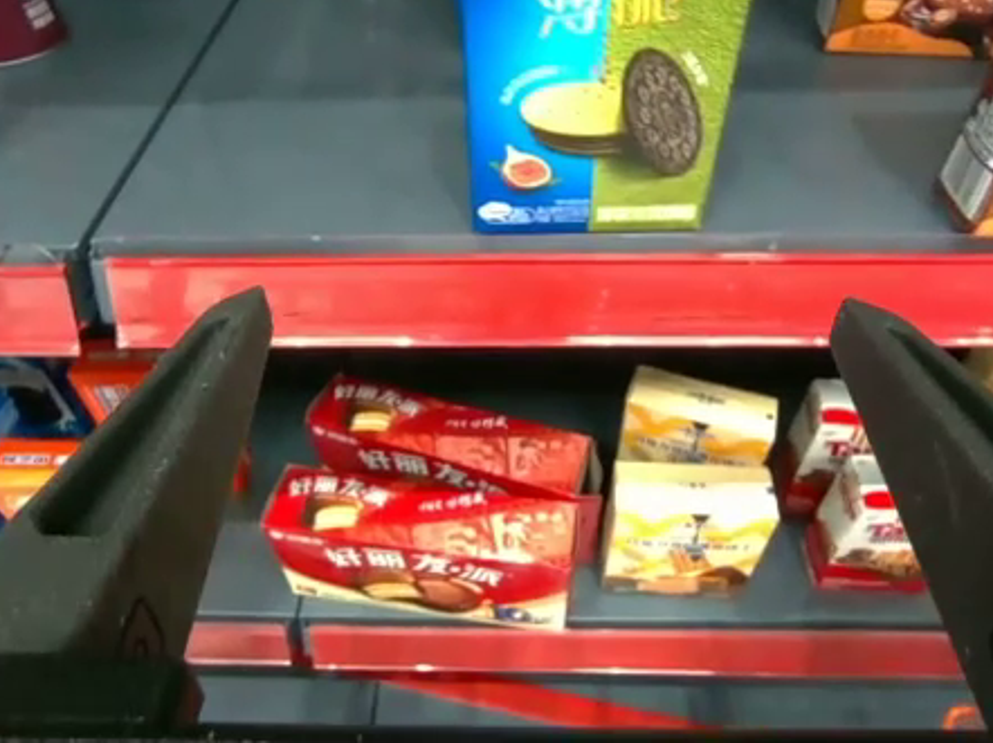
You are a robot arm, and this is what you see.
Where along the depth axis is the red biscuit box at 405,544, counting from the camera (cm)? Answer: About 54.1 cm
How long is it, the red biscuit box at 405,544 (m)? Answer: About 0.232 m
